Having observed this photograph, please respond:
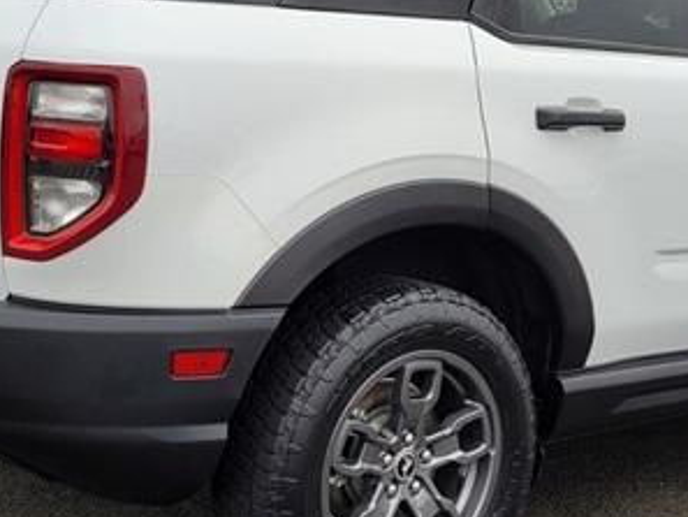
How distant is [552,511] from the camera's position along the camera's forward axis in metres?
3.80

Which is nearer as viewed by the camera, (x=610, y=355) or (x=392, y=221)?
(x=392, y=221)

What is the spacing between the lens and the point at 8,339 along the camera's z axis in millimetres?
2530

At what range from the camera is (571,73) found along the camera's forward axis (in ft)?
10.1

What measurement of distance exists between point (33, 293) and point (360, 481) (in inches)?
34.4

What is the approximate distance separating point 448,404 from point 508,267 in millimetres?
361

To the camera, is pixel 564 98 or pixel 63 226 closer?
pixel 63 226

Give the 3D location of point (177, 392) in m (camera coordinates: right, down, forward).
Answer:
(-0.33, 0.26, 2.60)

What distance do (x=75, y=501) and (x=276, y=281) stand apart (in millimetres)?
1421

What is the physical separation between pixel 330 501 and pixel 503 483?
44 centimetres

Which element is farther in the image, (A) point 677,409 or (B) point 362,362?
(A) point 677,409

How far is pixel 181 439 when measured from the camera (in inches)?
104

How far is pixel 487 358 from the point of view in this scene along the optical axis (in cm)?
299

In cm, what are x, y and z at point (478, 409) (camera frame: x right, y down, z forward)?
(32, 35, 307)

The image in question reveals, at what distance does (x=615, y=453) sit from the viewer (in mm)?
4309

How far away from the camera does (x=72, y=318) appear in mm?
2532

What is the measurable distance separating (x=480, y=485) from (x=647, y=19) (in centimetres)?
127

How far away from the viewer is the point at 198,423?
264 cm

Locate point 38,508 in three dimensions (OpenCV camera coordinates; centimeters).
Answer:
(-84, 69, 371)

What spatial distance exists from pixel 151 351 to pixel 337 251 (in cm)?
44

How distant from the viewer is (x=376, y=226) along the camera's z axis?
2.78 m
